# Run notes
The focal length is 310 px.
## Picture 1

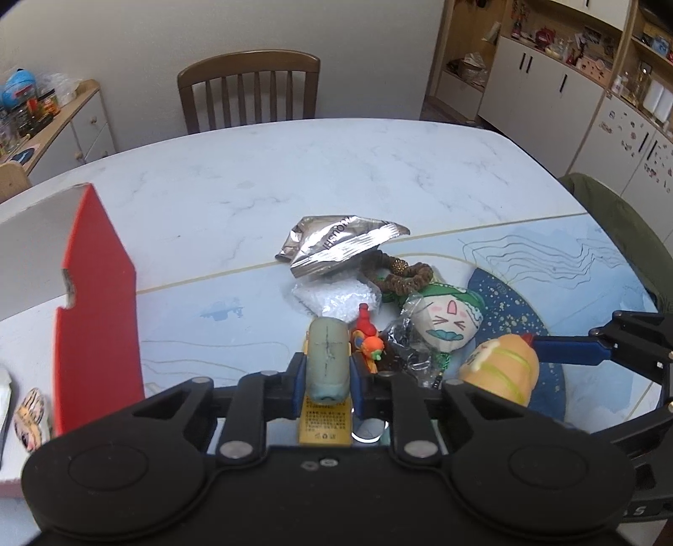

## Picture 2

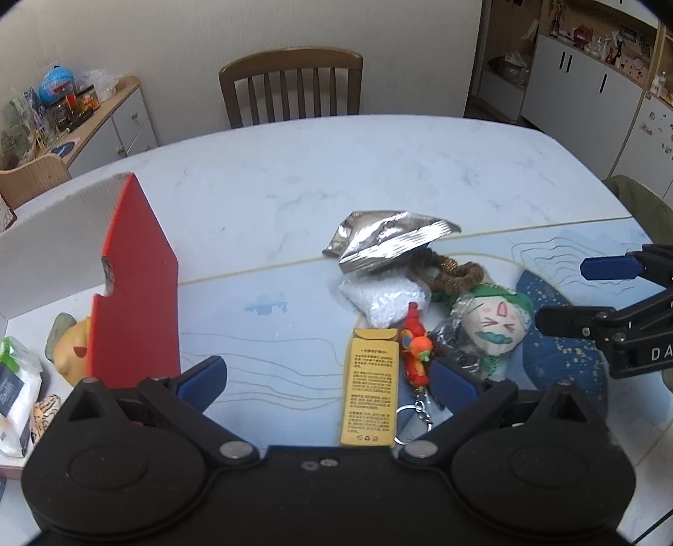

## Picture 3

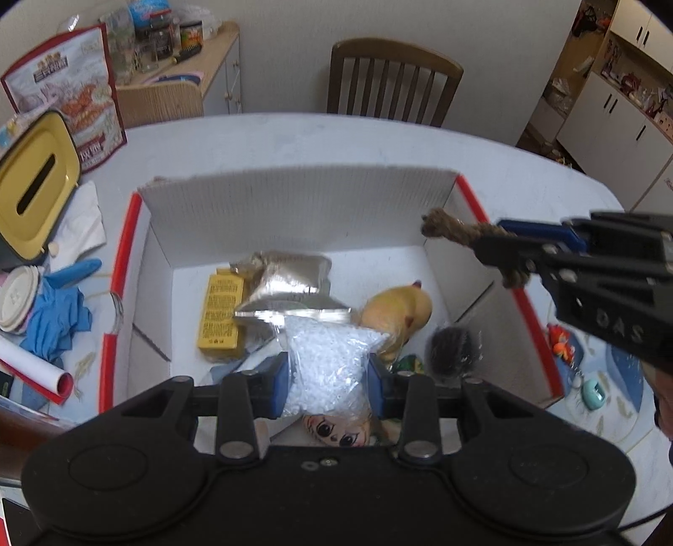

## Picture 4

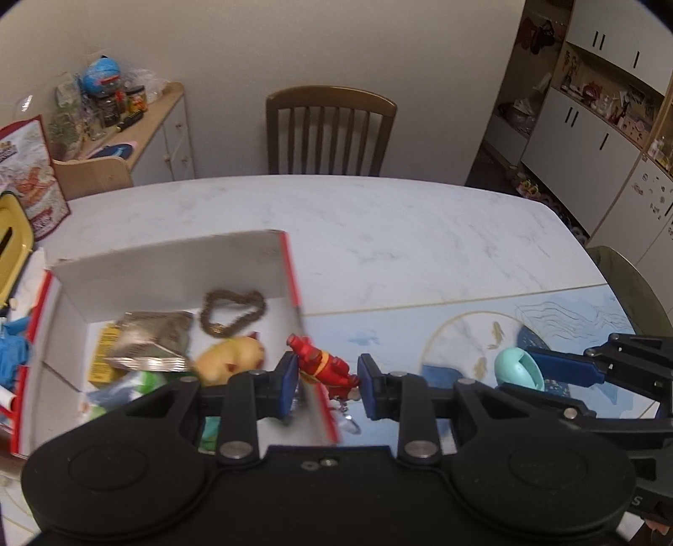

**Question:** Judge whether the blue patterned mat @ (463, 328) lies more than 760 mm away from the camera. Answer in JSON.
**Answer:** {"value": false}

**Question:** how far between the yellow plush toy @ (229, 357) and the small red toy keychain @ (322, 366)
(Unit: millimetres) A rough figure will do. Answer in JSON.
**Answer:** {"value_mm": 162}

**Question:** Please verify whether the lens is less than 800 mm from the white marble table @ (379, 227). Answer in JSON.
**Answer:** {"value": true}

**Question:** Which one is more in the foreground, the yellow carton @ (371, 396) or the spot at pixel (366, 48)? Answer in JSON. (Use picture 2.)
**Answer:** {"value": "yellow carton @ (371, 396)"}

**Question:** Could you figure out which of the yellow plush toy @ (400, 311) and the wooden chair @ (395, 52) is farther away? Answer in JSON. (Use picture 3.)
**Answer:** {"value": "wooden chair"}

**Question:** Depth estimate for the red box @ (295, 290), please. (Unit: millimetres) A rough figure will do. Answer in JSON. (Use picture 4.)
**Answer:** {"value_mm": 265}

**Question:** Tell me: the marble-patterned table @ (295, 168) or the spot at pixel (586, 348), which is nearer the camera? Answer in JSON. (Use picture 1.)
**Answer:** {"value": "spot at pixel (586, 348)"}

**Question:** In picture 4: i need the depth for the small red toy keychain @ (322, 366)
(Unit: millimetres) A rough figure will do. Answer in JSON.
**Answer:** {"value_mm": 149}

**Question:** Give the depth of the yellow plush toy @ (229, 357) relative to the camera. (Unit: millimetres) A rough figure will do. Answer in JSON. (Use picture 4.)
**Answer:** {"value_mm": 280}

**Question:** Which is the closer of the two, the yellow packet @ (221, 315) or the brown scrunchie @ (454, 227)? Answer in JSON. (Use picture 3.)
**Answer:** {"value": "brown scrunchie"}

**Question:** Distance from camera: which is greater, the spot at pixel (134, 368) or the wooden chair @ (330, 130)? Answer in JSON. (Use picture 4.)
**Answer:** {"value": "wooden chair @ (330, 130)"}

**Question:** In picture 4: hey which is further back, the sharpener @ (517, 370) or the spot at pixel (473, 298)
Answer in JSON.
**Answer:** {"value": "spot at pixel (473, 298)"}

